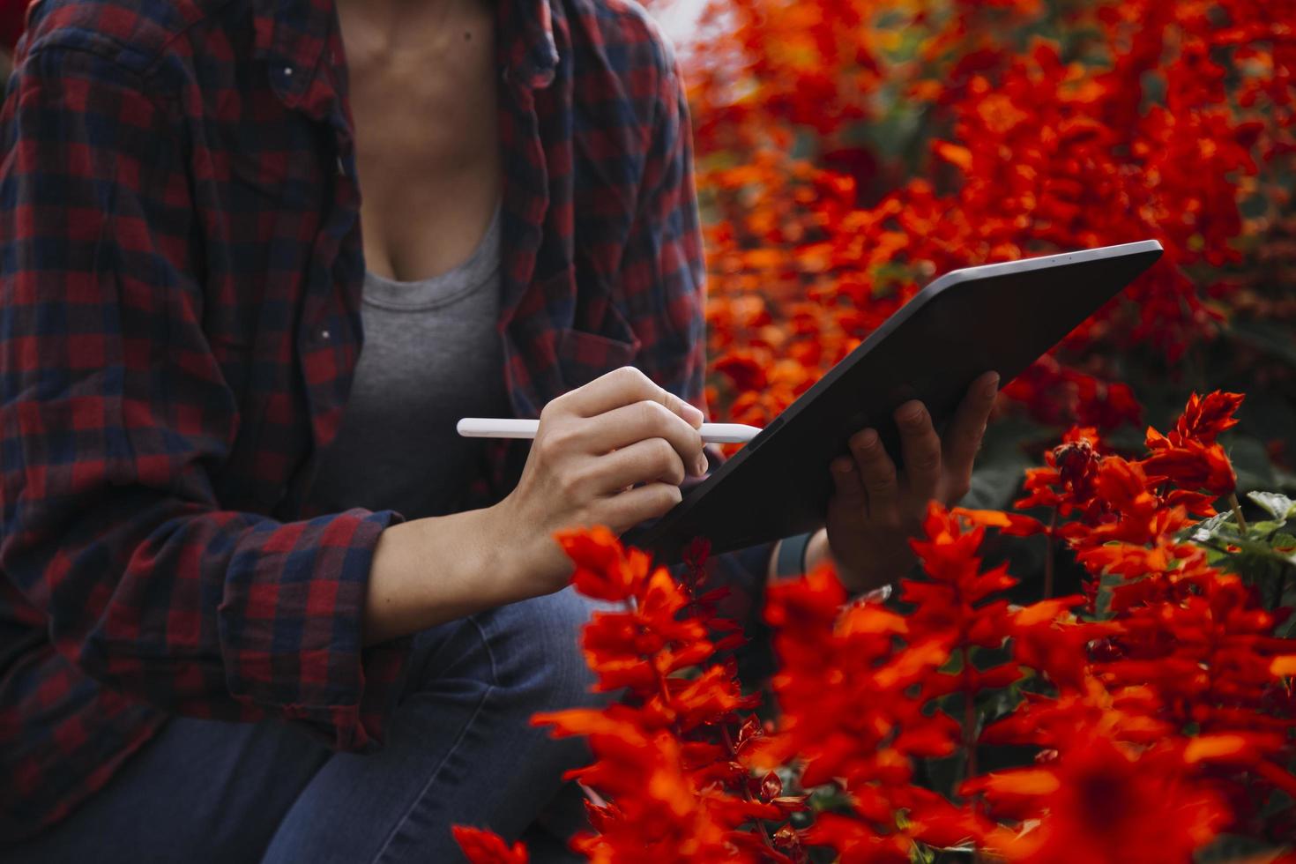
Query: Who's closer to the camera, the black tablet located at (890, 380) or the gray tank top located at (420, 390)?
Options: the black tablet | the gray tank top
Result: the black tablet
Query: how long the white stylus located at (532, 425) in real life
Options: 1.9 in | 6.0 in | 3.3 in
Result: 6.0 in
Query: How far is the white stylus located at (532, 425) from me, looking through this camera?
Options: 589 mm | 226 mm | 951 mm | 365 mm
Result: 951 mm
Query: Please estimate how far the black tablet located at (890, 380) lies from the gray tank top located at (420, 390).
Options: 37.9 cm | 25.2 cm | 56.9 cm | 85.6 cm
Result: 37.9 cm
